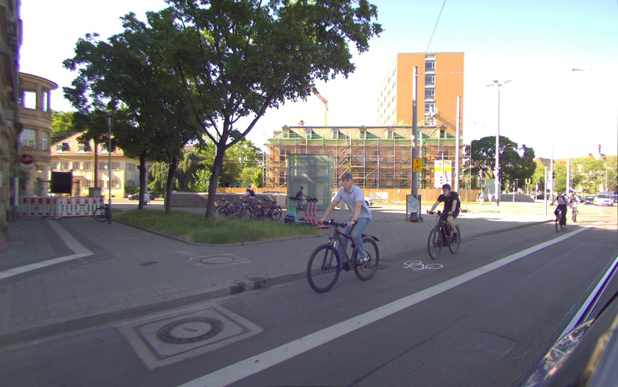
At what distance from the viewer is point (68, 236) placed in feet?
31.2

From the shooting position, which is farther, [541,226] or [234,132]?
[541,226]

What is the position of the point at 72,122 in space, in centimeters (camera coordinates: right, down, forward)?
(-1613, -452, 2218)

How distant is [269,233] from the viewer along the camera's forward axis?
30.8 ft

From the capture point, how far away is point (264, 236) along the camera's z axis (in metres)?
9.17

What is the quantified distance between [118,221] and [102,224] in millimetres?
1651

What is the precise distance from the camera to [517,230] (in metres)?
13.1

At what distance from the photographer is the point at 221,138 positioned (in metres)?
13.1

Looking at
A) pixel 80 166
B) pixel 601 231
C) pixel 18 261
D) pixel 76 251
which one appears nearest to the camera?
pixel 18 261

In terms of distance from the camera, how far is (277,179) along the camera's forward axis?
201 ft

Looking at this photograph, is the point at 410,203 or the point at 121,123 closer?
the point at 410,203

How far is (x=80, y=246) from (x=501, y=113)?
41990 millimetres

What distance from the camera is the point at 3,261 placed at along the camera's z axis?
5567mm

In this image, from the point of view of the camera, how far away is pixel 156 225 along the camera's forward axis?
12.2m

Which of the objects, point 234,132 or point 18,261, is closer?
point 18,261

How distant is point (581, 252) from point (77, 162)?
71206mm

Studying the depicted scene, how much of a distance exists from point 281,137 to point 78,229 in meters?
50.7

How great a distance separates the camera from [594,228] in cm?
1434

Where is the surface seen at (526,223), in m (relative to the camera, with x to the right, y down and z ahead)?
(10.61, 1.55, 15.27)

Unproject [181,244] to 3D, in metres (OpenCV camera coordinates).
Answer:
(-3.25, 1.38, 8.38)

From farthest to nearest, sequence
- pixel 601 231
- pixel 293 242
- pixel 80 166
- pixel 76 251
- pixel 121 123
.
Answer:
pixel 80 166 → pixel 121 123 → pixel 601 231 → pixel 293 242 → pixel 76 251

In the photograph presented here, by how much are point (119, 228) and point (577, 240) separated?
16.2 meters

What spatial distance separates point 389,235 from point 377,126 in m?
55.7
